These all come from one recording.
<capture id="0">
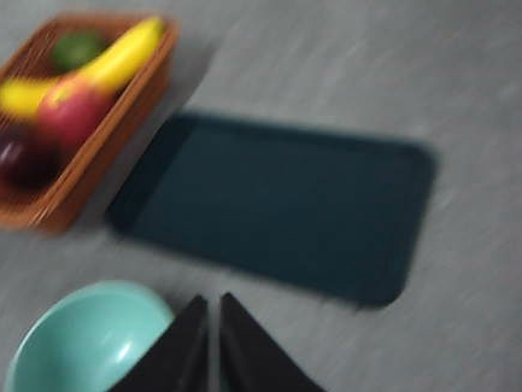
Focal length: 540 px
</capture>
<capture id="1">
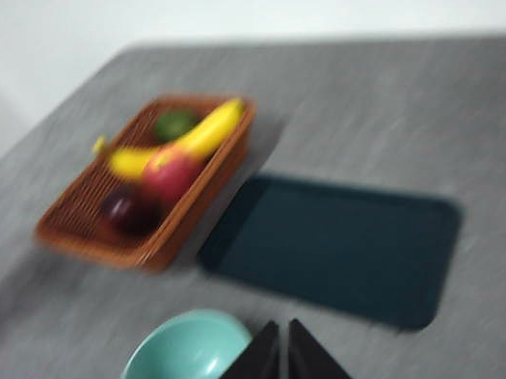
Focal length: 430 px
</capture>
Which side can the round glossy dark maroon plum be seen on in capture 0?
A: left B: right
A
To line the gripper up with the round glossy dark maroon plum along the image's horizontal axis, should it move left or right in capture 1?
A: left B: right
A
